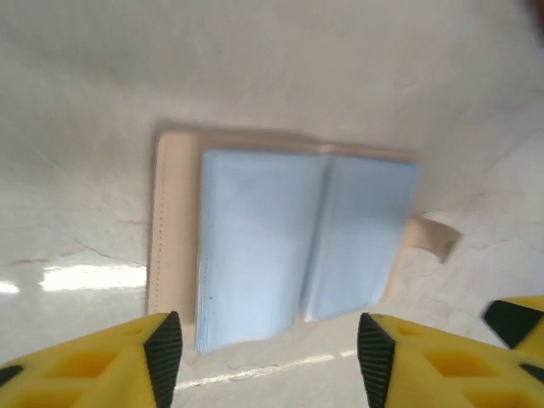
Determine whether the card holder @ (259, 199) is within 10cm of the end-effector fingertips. Yes.
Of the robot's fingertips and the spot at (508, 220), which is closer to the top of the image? The spot at (508, 220).
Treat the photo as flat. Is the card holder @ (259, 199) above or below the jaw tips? Above.
